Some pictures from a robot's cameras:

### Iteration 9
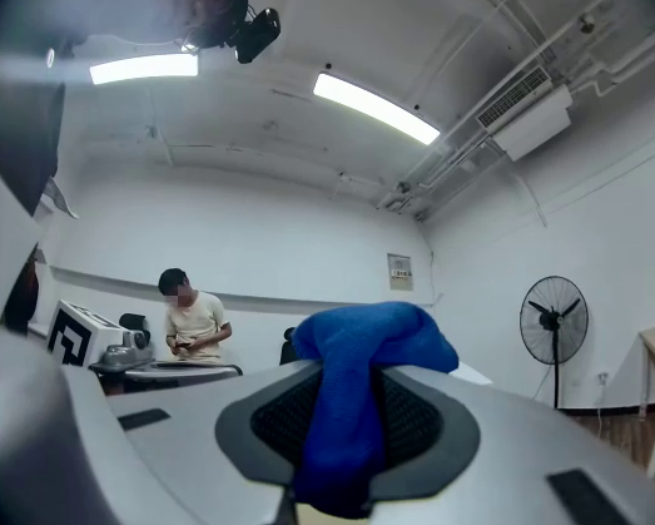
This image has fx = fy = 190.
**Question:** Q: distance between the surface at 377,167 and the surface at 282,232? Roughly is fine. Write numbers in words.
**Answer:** one hundred sixty-one centimetres

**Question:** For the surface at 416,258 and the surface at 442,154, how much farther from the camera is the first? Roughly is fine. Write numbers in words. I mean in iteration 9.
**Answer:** eighty-three centimetres


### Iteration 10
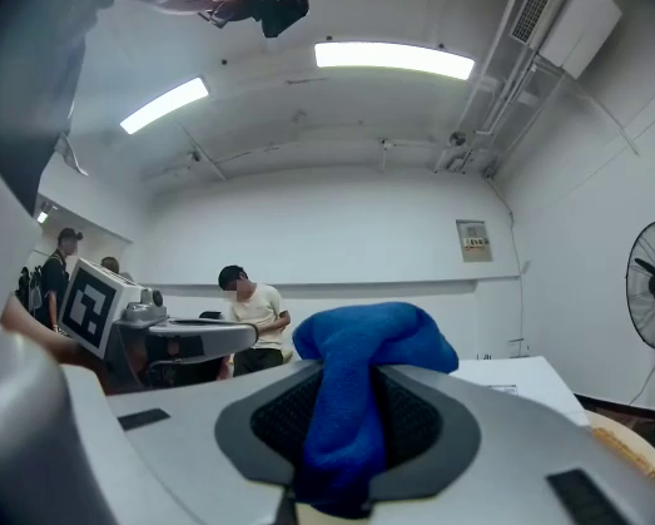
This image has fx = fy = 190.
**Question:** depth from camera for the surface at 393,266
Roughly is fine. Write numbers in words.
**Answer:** one hundred ninety-eight centimetres

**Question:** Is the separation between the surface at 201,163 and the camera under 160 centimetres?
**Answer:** no

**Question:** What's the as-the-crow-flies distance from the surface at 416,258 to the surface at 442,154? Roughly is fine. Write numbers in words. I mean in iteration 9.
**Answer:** one hundred fifty-nine centimetres

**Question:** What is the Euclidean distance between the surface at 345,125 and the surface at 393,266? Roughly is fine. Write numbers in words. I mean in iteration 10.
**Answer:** one hundred eighty centimetres

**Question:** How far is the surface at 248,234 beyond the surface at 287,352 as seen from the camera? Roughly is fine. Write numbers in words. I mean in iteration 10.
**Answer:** thirty-nine centimetres

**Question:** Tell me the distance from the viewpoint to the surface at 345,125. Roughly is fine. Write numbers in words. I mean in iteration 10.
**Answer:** two hundred three centimetres

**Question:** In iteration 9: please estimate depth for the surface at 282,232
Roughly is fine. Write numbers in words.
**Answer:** two hundred thirty centimetres

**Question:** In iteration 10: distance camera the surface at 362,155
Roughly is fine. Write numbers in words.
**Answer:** two hundred twenty-eight centimetres

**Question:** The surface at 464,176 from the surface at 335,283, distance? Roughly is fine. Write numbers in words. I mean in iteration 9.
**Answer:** two hundred forty-five centimetres

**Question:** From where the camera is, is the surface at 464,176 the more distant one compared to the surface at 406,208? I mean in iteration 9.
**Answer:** no

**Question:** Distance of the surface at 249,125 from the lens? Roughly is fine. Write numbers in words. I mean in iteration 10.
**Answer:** two hundred one centimetres

